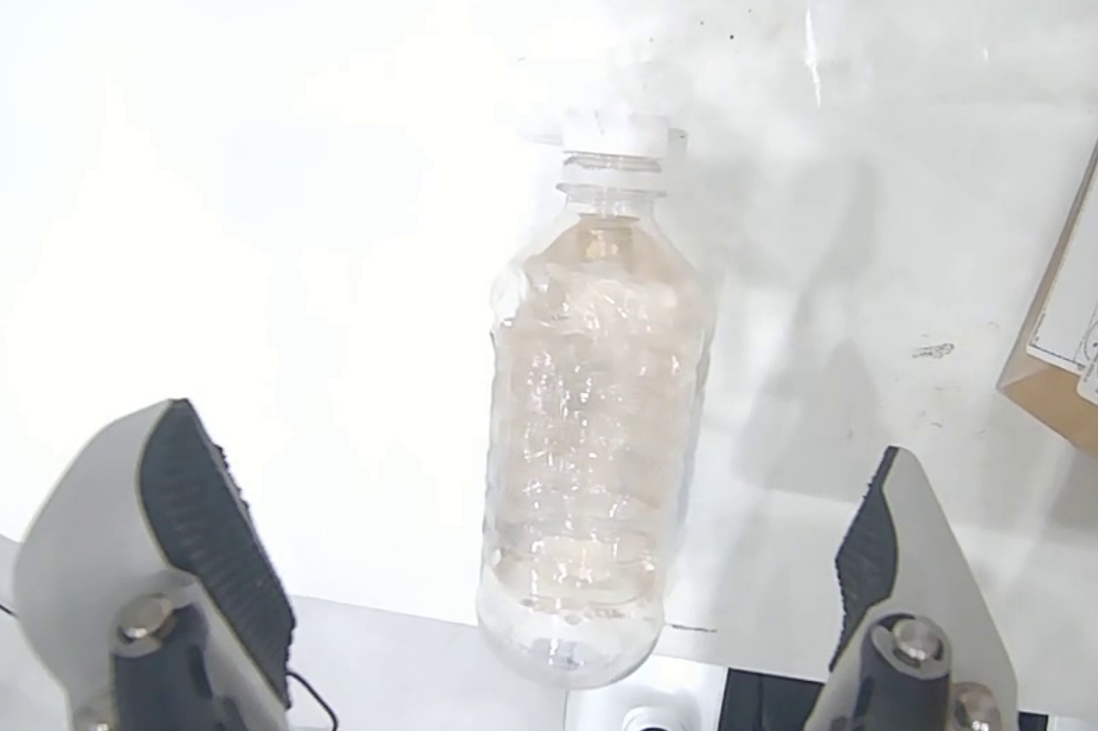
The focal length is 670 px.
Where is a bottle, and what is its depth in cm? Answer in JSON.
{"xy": [601, 320], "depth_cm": 18.7}
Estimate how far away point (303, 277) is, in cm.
25.0
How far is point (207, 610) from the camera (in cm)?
8.9
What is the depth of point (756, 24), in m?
0.198
